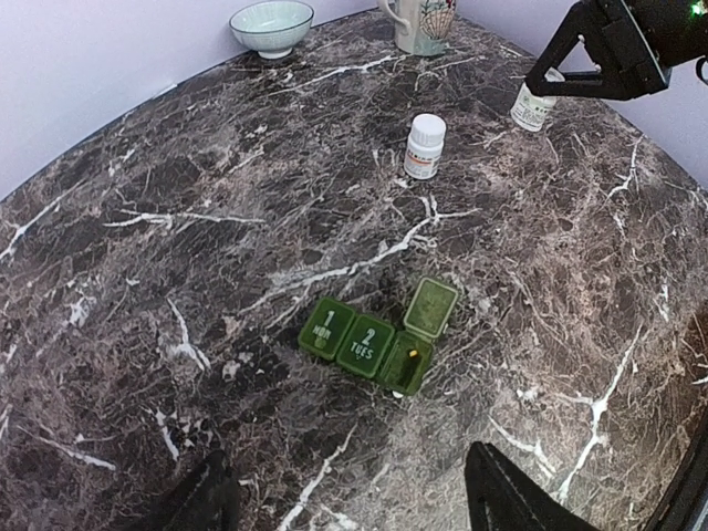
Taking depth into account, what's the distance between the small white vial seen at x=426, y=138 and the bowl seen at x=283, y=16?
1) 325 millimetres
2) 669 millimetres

1

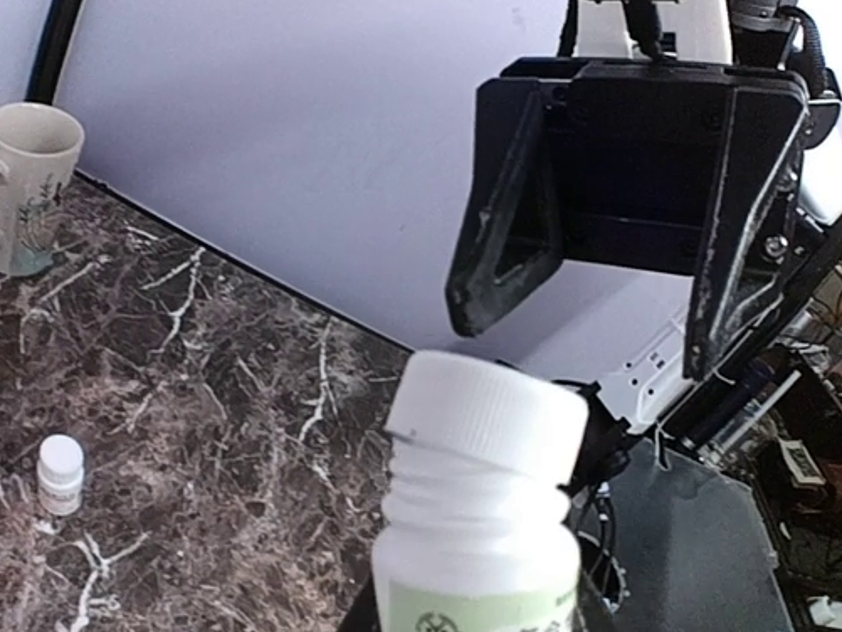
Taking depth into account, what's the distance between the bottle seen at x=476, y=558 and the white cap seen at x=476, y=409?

18 millimetres

